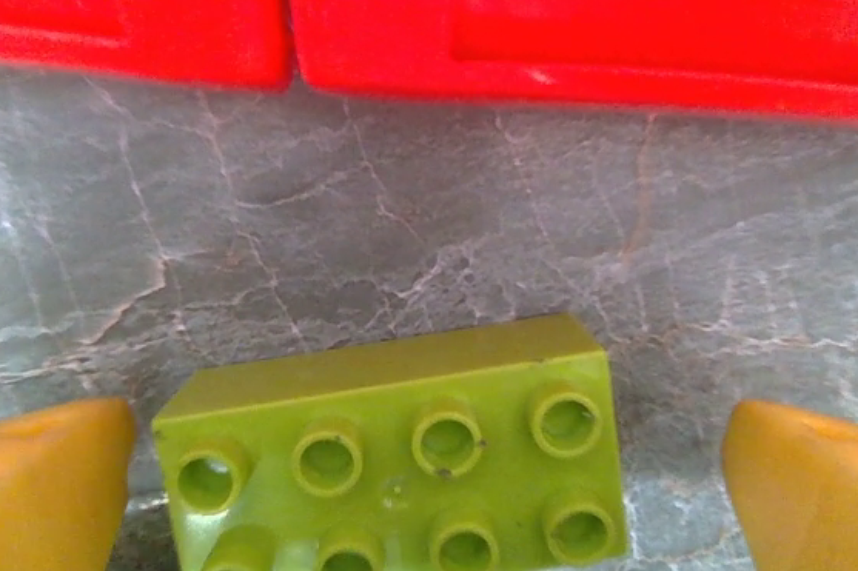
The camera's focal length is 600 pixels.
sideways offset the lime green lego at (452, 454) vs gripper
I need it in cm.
right by 0.3 cm
